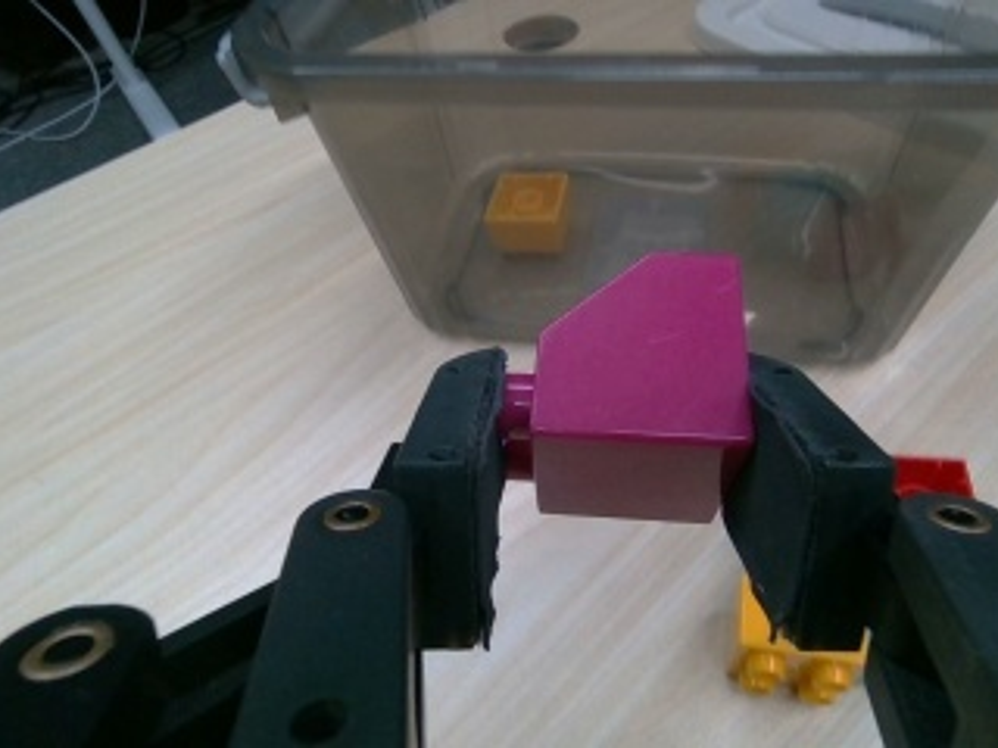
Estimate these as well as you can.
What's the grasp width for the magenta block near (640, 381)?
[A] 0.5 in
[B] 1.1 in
B
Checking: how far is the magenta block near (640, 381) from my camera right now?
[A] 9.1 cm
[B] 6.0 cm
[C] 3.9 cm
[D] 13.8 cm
A
